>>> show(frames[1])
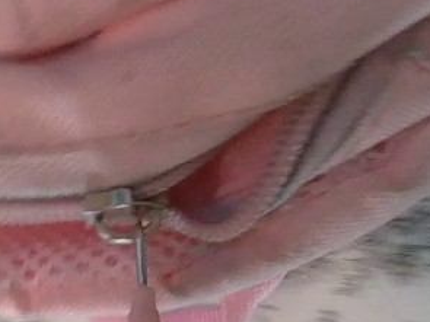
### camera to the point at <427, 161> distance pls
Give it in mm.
101mm

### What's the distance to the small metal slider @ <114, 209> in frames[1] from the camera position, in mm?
91mm

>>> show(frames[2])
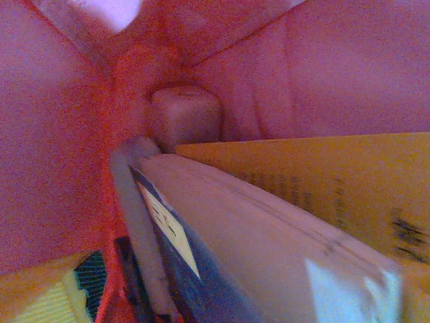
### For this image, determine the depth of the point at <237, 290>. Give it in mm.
75mm

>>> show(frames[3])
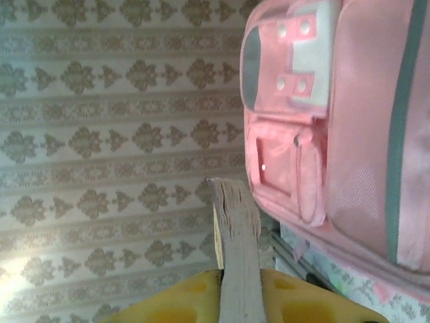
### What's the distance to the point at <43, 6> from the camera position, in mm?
688mm

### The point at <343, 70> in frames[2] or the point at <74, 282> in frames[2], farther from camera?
The point at <343, 70> in frames[2]

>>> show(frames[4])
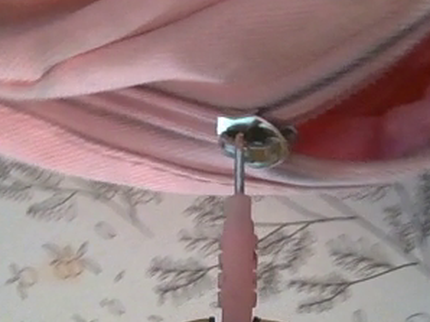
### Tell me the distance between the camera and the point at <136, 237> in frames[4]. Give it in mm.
172mm

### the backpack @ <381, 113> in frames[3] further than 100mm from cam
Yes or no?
Yes

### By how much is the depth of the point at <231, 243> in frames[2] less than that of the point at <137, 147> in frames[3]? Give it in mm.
672mm

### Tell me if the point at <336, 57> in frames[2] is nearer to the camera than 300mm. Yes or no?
Yes

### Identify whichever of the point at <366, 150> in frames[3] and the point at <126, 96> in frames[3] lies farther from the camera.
The point at <126, 96> in frames[3]

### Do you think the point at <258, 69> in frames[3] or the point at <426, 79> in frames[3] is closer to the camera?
The point at <426, 79> in frames[3]

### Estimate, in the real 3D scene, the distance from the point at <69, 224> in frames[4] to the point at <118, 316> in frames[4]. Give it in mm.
32mm

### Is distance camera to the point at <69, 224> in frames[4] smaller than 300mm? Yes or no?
Yes

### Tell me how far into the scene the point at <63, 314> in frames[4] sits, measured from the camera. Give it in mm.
178mm

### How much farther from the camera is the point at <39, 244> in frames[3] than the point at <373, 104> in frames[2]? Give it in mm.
629mm

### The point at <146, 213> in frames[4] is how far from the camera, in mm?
172mm

